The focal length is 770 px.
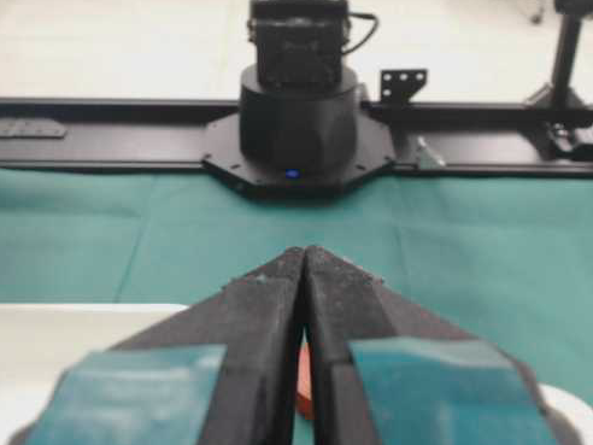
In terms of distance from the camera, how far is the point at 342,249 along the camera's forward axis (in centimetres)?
70.0

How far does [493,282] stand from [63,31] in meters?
3.506

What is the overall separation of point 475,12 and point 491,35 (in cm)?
36.4

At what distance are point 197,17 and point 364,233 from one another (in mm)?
3077

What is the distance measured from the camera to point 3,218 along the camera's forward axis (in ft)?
2.417

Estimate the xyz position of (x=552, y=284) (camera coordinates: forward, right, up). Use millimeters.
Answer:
(656, 219, -53)

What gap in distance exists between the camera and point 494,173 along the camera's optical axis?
0.827 meters

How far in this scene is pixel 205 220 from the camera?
740mm

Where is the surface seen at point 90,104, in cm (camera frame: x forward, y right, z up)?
(94.4, -25.2, 14.5)

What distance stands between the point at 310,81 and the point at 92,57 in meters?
2.529

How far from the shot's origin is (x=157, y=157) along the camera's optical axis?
86.1cm

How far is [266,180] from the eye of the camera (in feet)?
2.506

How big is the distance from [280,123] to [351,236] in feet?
0.445

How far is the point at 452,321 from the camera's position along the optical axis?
61.3cm

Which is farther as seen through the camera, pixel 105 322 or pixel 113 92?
pixel 113 92

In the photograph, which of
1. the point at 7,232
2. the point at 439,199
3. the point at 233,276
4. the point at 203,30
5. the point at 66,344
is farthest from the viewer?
the point at 203,30

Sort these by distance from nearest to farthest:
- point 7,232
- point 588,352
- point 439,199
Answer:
point 588,352, point 7,232, point 439,199

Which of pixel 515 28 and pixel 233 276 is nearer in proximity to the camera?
pixel 233 276

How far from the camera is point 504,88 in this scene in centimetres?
286.9

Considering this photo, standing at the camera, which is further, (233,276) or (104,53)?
(104,53)

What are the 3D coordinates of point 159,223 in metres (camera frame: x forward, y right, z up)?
(0.735, -0.131, -0.001)

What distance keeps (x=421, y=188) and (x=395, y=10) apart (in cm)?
313.9

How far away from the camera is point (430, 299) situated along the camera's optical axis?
2.090 feet
